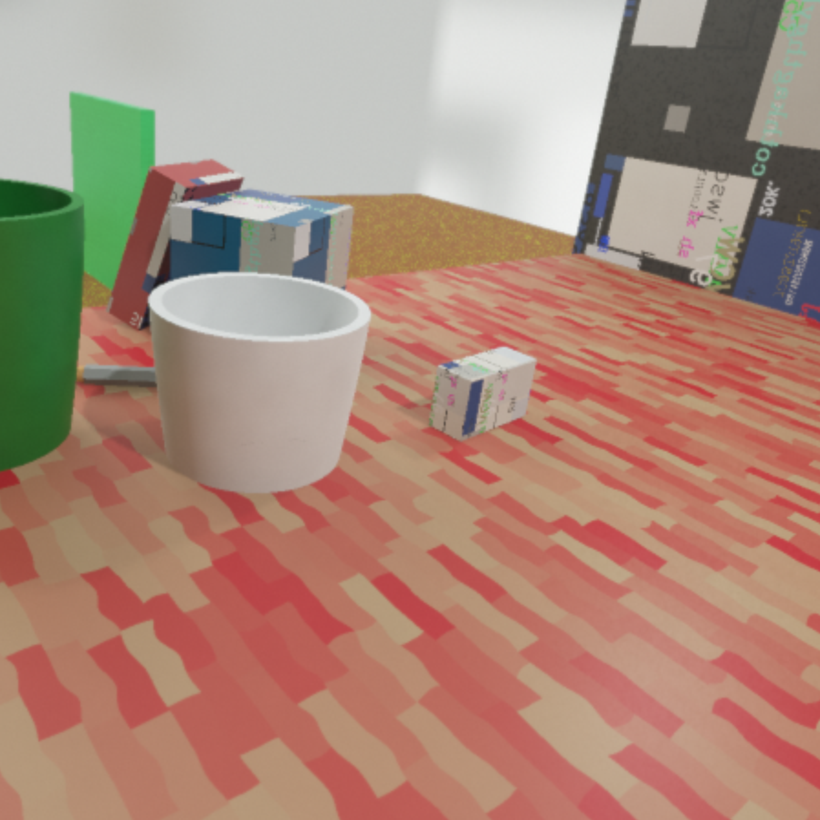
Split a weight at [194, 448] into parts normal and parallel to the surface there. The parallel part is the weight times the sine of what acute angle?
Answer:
83 degrees
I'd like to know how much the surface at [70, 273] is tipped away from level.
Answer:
86 degrees
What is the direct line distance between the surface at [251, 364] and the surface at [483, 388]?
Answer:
13.5 cm
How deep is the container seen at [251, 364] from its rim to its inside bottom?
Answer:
6.8 cm
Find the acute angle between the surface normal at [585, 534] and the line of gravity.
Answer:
0 degrees
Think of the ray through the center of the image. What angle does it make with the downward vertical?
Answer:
65 degrees
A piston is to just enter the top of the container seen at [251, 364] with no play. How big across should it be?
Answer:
8.4 cm
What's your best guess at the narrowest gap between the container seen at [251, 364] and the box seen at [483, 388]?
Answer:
5.0 cm
